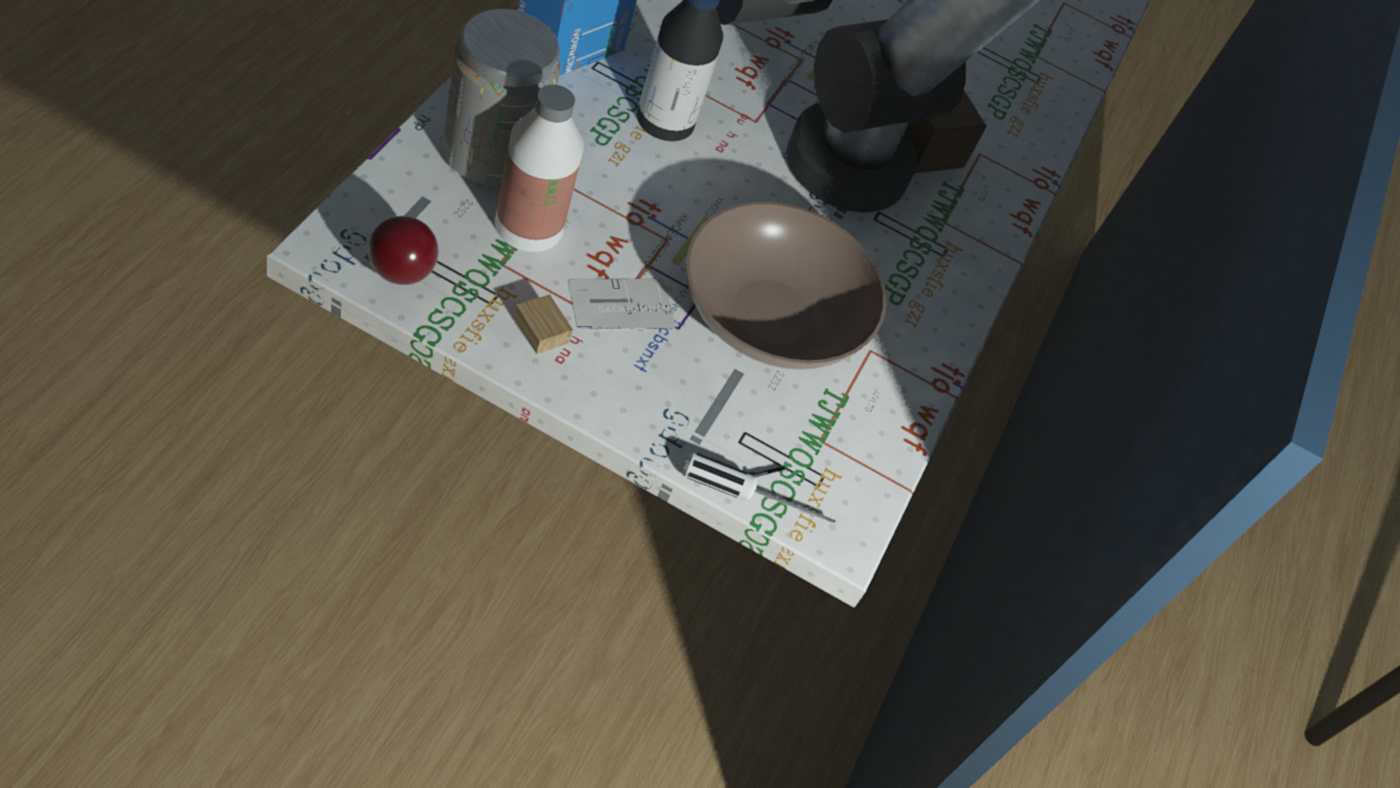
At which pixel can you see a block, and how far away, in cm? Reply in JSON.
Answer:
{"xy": [543, 324], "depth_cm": 117.0}

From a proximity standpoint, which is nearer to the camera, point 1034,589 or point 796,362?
point 796,362

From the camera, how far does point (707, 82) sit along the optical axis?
4.314 ft

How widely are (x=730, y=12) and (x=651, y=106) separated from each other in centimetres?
11.2

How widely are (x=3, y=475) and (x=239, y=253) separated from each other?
1.505 feet

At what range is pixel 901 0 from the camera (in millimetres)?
1574

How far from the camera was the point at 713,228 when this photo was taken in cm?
125.1

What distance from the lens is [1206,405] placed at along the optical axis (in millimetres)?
1054

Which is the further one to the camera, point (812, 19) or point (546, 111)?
point (812, 19)

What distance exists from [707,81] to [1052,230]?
132.5cm

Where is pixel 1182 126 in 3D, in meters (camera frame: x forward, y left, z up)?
(2.073, -0.700, 0.388)

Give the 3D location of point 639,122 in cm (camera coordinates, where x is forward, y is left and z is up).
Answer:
(135.9, 5.8, 25.8)

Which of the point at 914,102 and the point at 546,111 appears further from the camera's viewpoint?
the point at 914,102

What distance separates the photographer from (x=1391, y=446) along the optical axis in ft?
7.81

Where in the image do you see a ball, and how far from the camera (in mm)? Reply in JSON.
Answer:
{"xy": [403, 250], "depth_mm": 1139}

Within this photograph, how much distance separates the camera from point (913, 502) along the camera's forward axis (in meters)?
2.08

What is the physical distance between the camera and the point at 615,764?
5.699 feet

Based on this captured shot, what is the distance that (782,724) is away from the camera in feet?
5.97

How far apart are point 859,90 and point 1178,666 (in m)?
1.14
